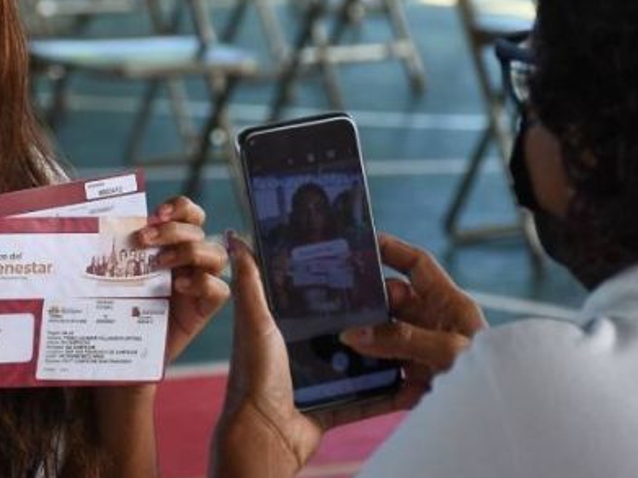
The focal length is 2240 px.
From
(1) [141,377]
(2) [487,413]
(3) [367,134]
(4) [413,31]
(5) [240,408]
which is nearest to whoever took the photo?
(2) [487,413]

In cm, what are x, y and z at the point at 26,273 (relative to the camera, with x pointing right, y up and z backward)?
(-23, -3, -176)

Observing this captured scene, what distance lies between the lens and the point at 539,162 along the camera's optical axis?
4.33 feet

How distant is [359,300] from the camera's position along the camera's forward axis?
1728 millimetres

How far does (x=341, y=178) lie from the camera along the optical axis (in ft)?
5.64

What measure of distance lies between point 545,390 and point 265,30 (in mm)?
7949

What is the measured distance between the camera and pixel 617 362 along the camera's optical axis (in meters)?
1.20

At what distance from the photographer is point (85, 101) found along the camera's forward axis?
7.93m

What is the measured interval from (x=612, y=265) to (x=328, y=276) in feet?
1.48

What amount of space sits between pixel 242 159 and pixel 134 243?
173mm

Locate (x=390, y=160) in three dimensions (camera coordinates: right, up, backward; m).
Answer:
(0.23, 0.25, -7.18)

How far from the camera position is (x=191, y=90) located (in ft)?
26.8

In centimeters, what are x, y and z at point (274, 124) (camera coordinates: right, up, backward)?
(-3, 9, -170)

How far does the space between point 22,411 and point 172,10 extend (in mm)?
7765

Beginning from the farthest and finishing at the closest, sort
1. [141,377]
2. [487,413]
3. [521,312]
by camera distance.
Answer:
[521,312], [141,377], [487,413]

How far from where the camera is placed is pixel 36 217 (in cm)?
175

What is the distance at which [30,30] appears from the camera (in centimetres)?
692

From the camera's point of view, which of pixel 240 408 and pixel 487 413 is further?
pixel 240 408

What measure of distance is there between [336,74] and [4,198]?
22.8 feet

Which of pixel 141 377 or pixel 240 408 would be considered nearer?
pixel 240 408

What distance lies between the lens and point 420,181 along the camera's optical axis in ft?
22.7

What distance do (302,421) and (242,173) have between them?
204 mm

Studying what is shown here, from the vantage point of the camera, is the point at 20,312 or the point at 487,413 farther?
the point at 20,312
